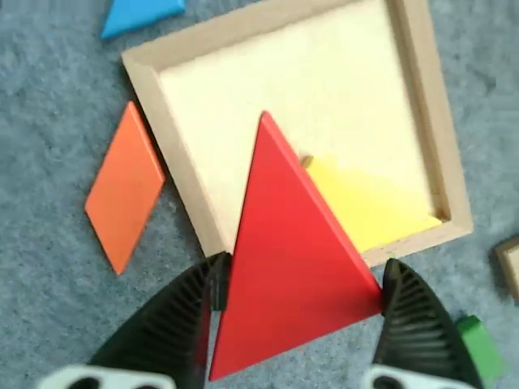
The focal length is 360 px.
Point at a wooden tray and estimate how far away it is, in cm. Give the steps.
Pixel: (345, 72)
Edge pixels: (167, 164), (447, 105)
Span in the image = √((447 − 167)² + (164 − 105)²) = 286 px
True span ≈ 12.0 cm
Distance = focal length × true span / span in the image = 360 × 12.0 / 286 = 15.1 cm
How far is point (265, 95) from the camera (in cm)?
15.4
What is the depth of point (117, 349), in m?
0.079
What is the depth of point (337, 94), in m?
0.156
